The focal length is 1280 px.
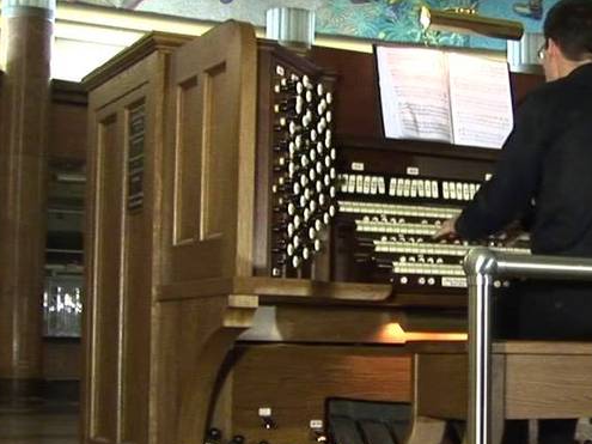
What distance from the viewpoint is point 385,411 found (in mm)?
4071

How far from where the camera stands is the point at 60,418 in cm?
1269

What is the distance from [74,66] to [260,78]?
1446cm

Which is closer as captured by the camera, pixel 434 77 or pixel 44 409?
pixel 434 77

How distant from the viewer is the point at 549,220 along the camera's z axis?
326 centimetres

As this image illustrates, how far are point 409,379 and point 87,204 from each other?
1.37m

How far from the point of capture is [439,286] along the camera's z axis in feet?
11.9

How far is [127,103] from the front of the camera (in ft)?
13.0

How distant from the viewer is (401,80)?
400 centimetres

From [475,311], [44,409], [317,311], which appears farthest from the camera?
[44,409]

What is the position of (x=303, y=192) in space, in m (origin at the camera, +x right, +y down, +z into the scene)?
(0.02, -0.08, 3.39)

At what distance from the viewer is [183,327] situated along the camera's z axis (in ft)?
11.3

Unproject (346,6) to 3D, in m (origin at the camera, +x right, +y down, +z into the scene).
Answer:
(0.74, -3.18, 18.85)

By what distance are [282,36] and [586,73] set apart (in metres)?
14.8

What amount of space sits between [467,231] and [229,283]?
0.65 metres

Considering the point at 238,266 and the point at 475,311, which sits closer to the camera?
the point at 475,311

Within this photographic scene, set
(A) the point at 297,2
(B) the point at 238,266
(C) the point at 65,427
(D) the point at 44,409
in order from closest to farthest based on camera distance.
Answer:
1. (B) the point at 238,266
2. (C) the point at 65,427
3. (D) the point at 44,409
4. (A) the point at 297,2

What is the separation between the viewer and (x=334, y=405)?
3980 mm

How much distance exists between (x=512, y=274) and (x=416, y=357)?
2.20 ft

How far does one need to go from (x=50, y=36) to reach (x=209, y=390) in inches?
523

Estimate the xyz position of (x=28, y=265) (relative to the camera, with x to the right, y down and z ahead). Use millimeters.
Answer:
(-3231, 519, 15432)

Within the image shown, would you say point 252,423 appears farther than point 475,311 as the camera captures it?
Yes

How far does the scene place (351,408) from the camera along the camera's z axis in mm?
4022
